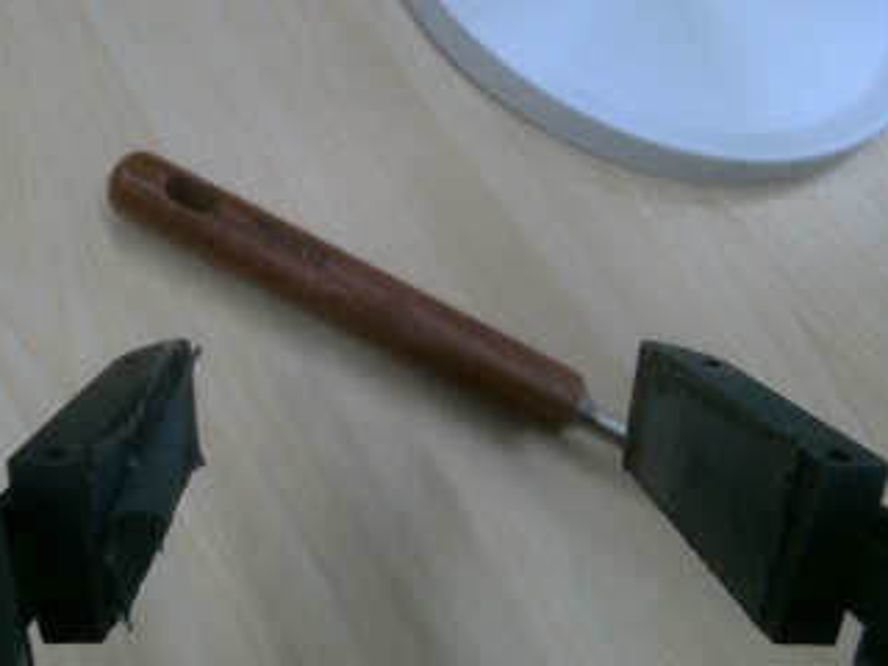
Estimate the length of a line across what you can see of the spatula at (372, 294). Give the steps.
Real span ≈ 1.5 cm
Edge pixels: (354, 330), (383, 274)
Span in pixels = √((383 - 354)² + (330 - 274)²) = 63 px
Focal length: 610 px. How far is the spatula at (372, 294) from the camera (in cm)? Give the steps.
Depth = focal length × real span / span in pixels = 610 × 1.5 / 63 = 14.5 cm
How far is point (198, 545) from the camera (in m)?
0.134
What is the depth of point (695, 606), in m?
0.146
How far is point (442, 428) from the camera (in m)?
0.152
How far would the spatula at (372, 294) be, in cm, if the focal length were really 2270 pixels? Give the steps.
Depth = focal length × real span / span in pixels = 2270 × 1.5 / 63 = 54.0 cm
